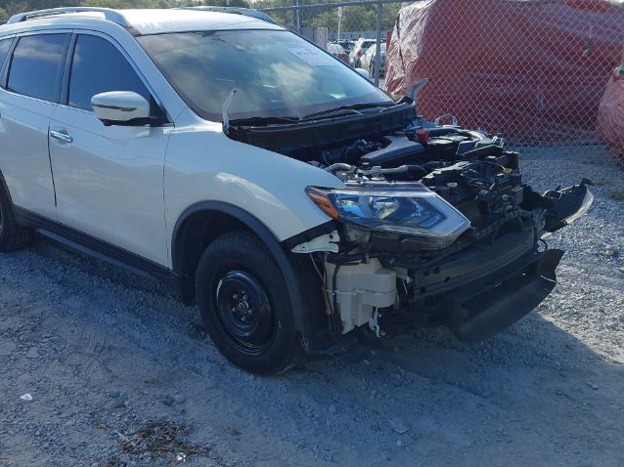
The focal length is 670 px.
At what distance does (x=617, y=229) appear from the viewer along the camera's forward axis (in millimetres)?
6519

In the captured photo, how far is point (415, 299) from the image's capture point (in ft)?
10.9

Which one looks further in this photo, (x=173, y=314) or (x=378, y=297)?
(x=173, y=314)

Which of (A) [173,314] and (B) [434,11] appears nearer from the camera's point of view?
(A) [173,314]

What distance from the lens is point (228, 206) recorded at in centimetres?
359

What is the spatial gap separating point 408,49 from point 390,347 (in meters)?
7.94

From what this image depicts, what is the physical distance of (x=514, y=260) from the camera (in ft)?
13.0

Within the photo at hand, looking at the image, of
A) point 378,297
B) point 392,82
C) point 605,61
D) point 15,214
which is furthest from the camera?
point 392,82

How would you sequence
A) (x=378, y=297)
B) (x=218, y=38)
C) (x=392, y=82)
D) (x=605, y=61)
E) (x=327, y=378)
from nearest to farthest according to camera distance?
1. (x=378, y=297)
2. (x=327, y=378)
3. (x=218, y=38)
4. (x=605, y=61)
5. (x=392, y=82)

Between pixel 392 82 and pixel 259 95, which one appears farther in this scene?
pixel 392 82

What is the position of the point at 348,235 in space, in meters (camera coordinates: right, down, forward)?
(0.17, 0.01, 3.21)

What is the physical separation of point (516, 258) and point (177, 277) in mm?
2008

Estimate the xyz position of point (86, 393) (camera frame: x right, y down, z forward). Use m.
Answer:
(-1.28, 0.91, 3.80)

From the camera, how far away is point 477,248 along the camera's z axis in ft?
12.0

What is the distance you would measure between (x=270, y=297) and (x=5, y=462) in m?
1.51

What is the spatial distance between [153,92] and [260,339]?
165 centimetres

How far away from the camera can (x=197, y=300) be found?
407cm

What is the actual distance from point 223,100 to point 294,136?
622mm

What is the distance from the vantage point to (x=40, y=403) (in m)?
3.69

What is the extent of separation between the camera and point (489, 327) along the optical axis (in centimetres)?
365

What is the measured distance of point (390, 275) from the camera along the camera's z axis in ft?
10.6

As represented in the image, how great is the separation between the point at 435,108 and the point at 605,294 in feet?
19.7

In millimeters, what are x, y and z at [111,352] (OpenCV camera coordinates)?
(-1288, 762, 4270)
